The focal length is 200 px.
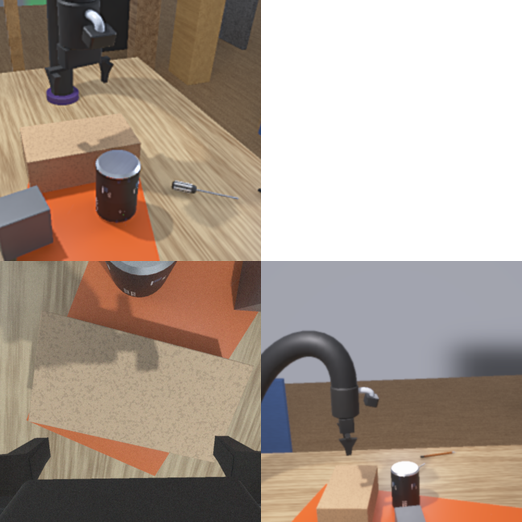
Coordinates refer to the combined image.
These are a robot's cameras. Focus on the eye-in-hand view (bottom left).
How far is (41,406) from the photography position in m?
0.219

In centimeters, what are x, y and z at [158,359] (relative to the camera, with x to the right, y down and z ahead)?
(2.8, -3.2, 20.3)

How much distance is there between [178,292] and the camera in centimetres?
25.7

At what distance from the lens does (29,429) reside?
1.038 ft

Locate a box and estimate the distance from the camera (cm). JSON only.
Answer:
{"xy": [133, 388], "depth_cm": 21.2}

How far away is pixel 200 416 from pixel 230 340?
125 millimetres

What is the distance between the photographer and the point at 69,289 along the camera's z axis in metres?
0.260

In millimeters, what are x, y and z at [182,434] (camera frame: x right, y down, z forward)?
(59, 48, 225)

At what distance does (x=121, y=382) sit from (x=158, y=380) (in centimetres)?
3.8

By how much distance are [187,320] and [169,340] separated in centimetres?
3.5

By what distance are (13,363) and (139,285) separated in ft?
0.678

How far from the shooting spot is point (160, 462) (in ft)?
1.071

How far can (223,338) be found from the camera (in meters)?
0.271

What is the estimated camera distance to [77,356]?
8.03 inches

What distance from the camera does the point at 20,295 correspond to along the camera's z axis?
0.264m
